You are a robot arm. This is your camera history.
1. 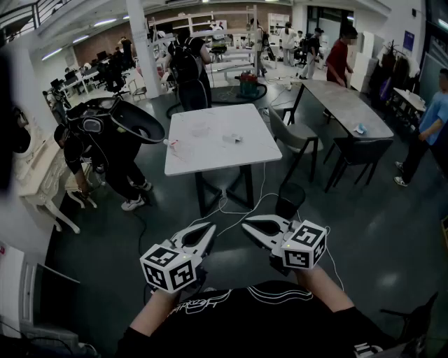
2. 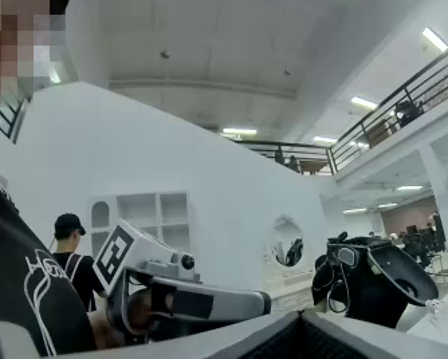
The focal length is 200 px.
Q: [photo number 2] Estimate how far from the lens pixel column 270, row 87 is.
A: around 581 centimeters
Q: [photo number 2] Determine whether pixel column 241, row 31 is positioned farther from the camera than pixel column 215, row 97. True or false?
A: false
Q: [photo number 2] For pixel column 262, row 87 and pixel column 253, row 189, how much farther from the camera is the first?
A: around 340 centimeters
